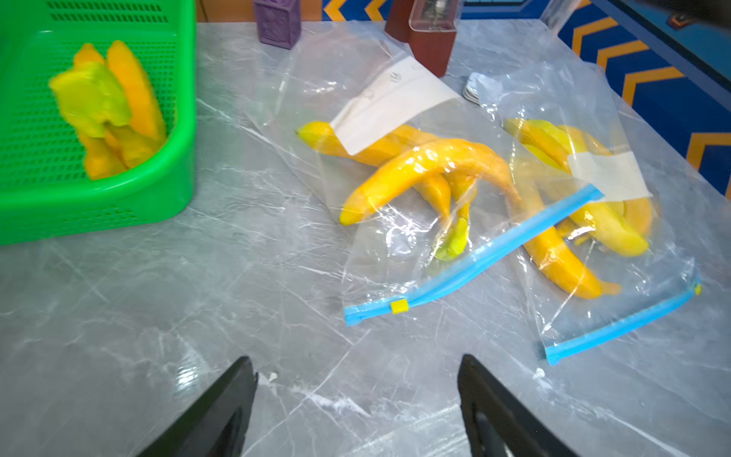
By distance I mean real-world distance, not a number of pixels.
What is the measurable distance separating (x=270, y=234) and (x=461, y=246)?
0.662 feet

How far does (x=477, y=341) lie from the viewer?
0.249 m

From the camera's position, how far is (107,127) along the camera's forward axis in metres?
0.221

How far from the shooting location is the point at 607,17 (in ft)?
1.824

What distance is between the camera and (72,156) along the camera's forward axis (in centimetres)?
27.3

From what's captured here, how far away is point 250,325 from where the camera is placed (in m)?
0.228

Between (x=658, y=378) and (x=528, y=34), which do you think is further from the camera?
(x=528, y=34)

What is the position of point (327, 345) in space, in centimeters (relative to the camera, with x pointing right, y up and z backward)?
(-2.8, -10.2, -22.9)

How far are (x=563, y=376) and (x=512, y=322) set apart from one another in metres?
0.060

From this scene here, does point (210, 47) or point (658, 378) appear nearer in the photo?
point (658, 378)

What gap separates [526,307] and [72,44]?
0.651 m

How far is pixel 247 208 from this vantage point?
27.8 centimetres

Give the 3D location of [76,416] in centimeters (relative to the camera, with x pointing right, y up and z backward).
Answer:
(-20.4, -13.1, -18.5)

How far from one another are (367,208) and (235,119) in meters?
0.215

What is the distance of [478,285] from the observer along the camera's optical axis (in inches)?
10.85

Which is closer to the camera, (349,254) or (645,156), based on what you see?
(349,254)

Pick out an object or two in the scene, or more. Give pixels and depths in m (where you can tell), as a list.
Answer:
- banana (415,170): 0.266 m
- zip strip (486,254)
- green basket (118,213): 0.219 m
- bag (380,253): 0.276 m

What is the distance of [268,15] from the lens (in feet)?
1.239
